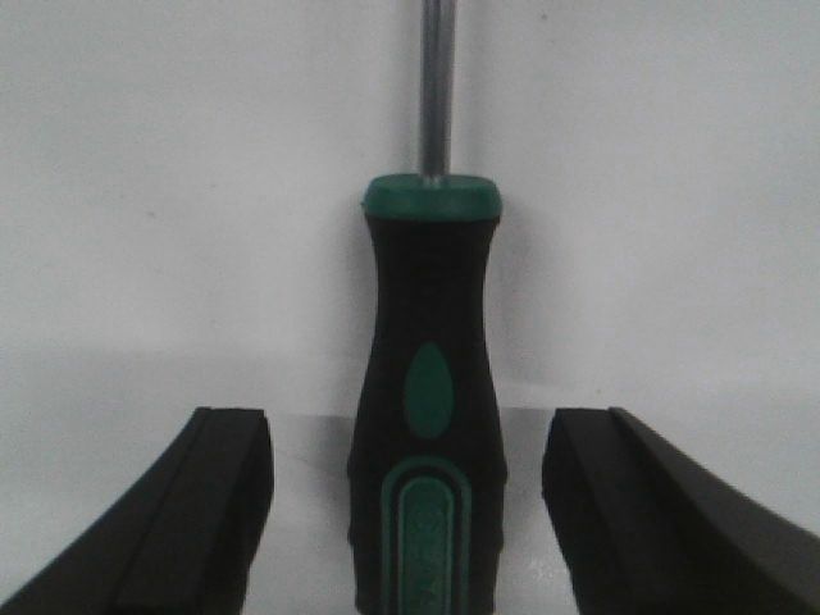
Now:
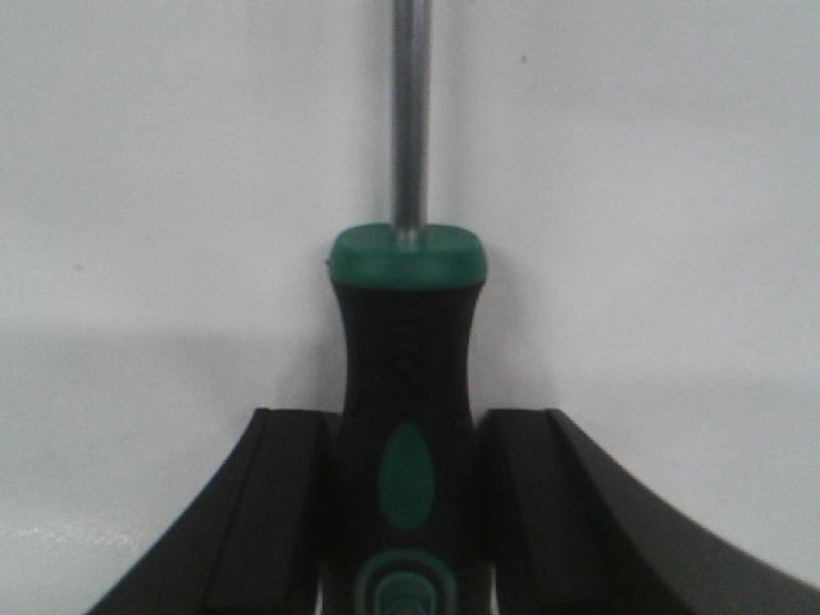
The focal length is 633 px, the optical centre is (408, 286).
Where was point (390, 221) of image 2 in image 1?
[417, 170]
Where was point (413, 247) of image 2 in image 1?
[437, 187]
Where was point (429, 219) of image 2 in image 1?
[452, 170]
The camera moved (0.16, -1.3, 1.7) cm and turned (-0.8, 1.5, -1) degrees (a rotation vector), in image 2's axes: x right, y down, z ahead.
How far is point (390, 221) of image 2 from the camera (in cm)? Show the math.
Match in image 1: (417, 170)
Lens distortion: small
Without the rotation = (417, 170) rotated by (0.8, -1.5, 1) degrees = (403, 161)
Parallax in y = 161 − 221 = -60 px
Pixels from centre = 161 − 286 = -125 px
Depth = (focal length × move down − pixels from centre × move ahead) / parallax = (633 × (-1.3) − (-125) × 1.7) / (-60) = (-822.9 − (-212.5)) / (-60) = -610.4 / (-60) = 10.2 cm
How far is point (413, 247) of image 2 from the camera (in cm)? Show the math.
Match in image 1: (437, 187)
Lens distortion: small
Without the rotation = (437, 187) rotated by (0.8, -1.5, 1) degrees = (422, 178)
Parallax in y = 178 − 247 = -69 px
Pixels from centre = 178 − 286 = -108 px
Depth = (focal length × move down − pixels from centre × move ahead) / parallax = (633 × (-1.3) − (-108) × 1.7) / (-69) = (-822.9 − (-183.6)) / (-69) = -639.3 / (-69) = 9.3 cm
